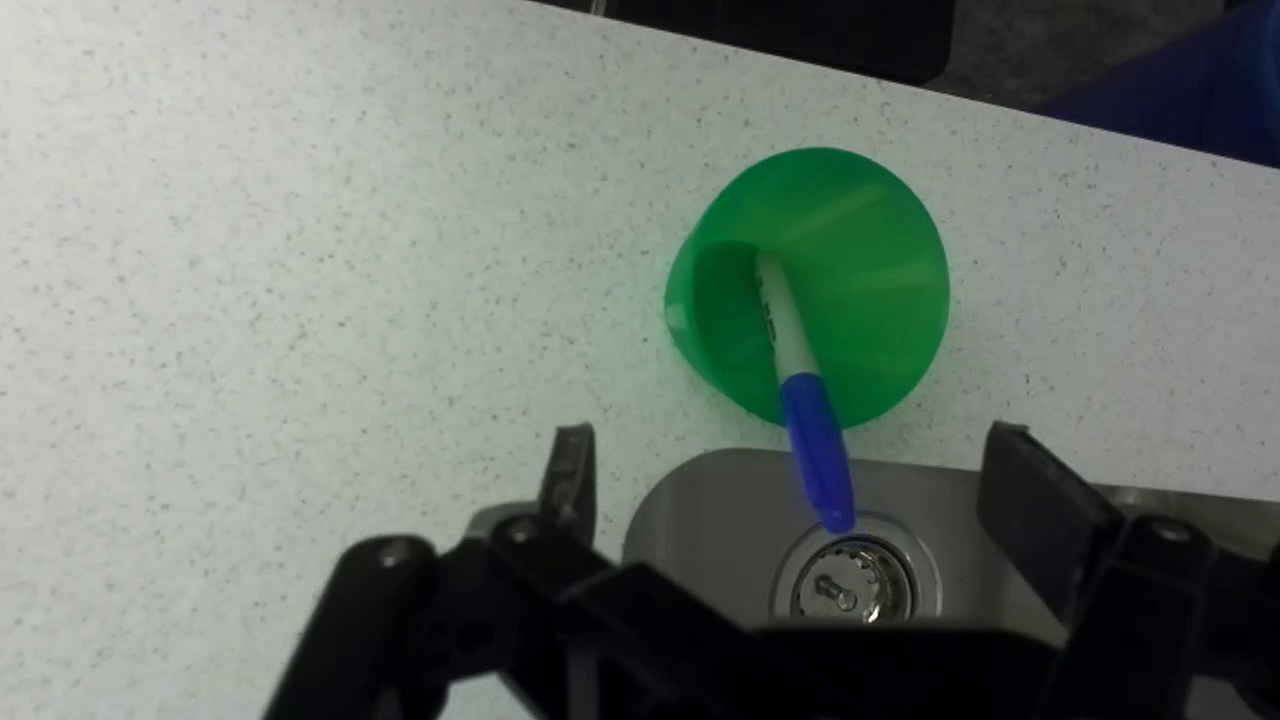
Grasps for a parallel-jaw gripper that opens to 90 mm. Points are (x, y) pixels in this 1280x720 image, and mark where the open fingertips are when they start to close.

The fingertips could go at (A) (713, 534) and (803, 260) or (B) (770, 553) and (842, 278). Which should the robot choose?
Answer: B

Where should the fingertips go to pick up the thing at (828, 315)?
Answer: [[694, 377], [973, 297]]

